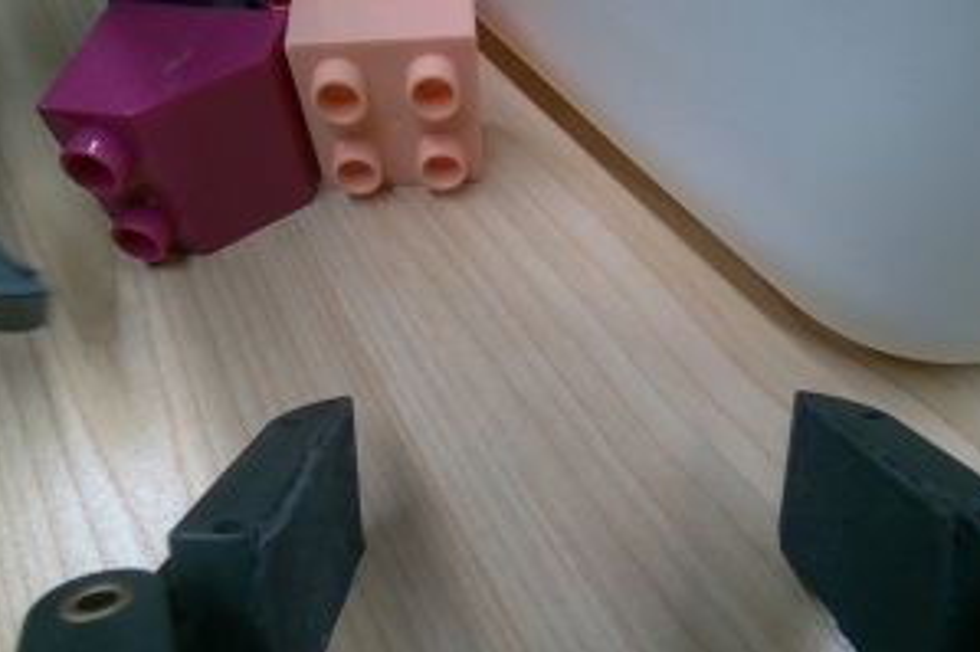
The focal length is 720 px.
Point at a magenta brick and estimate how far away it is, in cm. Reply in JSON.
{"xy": [168, 109], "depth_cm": 11.2}
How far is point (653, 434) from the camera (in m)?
0.115
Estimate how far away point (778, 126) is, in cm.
9.9
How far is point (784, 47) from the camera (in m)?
0.091
